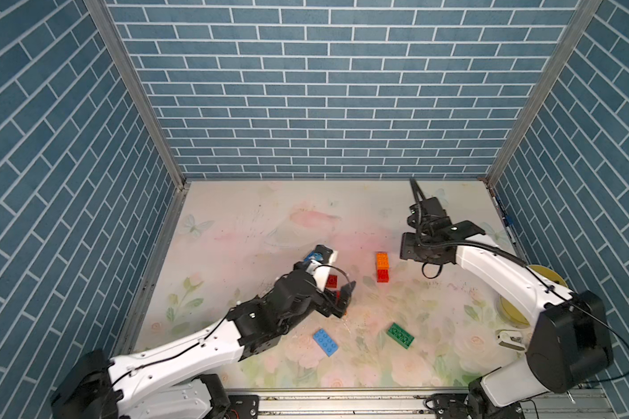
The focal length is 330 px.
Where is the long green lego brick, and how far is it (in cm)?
(405, 339), 85.1 cm
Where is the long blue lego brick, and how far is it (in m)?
(321, 337), 0.853 m
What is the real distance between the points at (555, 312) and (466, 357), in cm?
45.9
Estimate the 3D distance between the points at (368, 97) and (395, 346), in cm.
71.8
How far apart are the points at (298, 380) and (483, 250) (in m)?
0.539
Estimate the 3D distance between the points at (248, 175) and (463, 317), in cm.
87.6
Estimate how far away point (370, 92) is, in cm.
99.3
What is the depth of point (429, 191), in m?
1.214
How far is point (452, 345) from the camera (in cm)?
85.8
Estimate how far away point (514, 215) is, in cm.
114.7
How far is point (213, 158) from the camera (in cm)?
119.5
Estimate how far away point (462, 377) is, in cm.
80.8
